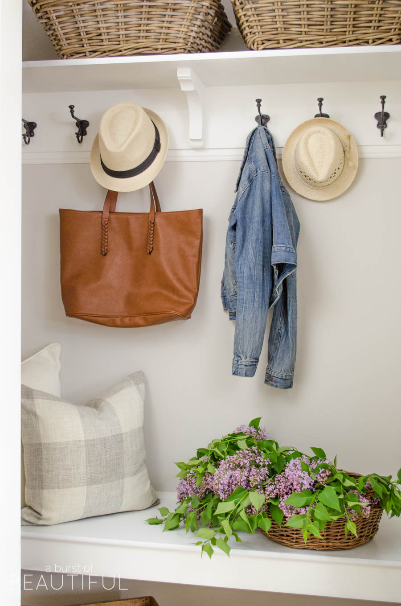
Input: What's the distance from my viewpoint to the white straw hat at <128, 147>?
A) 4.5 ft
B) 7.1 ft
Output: B
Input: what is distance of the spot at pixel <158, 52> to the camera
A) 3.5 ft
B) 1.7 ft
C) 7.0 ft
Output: C
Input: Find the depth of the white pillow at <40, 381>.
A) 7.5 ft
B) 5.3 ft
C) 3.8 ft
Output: A
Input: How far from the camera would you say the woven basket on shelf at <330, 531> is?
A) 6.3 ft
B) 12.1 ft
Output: A
